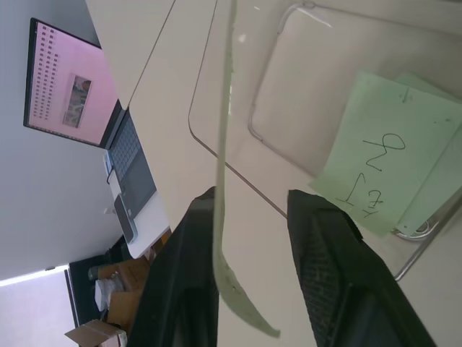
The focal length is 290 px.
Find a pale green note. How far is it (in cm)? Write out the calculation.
Pixel: (397, 129)
Edges: (338, 134), (428, 174)
Size in pixels = √((428 − 338)² + (174 − 134)²) = 98 px
Real size ≈ 4.9 cm
Depth = focal length × real size ÷ size in pixels = 290 × 4.9 ÷ 98 = 14.5 cm
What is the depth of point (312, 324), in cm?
8.4
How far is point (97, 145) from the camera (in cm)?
96.5
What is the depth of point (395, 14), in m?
0.143
